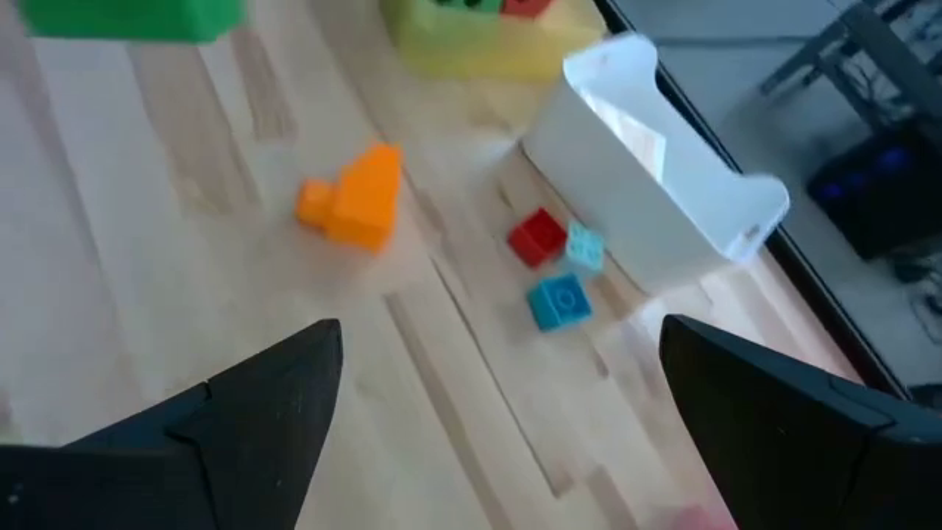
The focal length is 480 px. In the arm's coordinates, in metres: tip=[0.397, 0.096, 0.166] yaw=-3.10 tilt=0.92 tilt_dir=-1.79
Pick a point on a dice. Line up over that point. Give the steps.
Dice: pixel (583, 258)
Where the gripper would land: (378, 453)
Error right in the image ~ 0.136 m
Error up in the image ~ 0.140 m
Image right, in the arm's axes = (cos(yaw), sin(yaw)) = (cos(-3.10), sin(-3.10)) = (-0.999, -0.042)
Image up, in the arm's axes = (-sin(yaw), cos(yaw)) = (0.042, -0.999)
Move = error right * image right + error up * image up = 0.136 * (-0.999, -0.042) + 0.140 * (0.042, -0.999) = (-0.130, -0.146) m
New position = tip + move = (0.397, 0.096) + (-0.130, -0.146) = (0.267, -0.050) m
Distance to move = sqrt((-0.130)**2 + (-0.146)**2) = 0.195 m
Lined up already (within 0.02 m)? 0.195 >= 0.02, so no
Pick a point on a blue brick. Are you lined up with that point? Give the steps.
Blue brick: pixel (561, 306)
Where the gripper would land: (378, 453)
Error right in the image ~ 0.112 m
Error up in the image ~ 0.096 m
Image right, in the arm's axes = (cos(yaw), sin(yaw)) = (cos(-3.10), sin(-3.10)) = (-0.999, -0.042)
Image up, in the arm's axes = (-sin(yaw), cos(yaw)) = (0.042, -0.999)
Move = error right * image right + error up * image up = 0.112 * (-0.999, -0.042) + 0.096 * (0.042, -0.999) = (-0.108, -0.101) m
New position = tip + move = (0.397, 0.096) + (-0.108, -0.101) = (0.289, -0.005) m
Distance to move = sqrt((-0.108)**2 + (-0.101)**2) = 0.148 m
Lined up (within 0.02 m)? 0.148 >= 0.02, so no
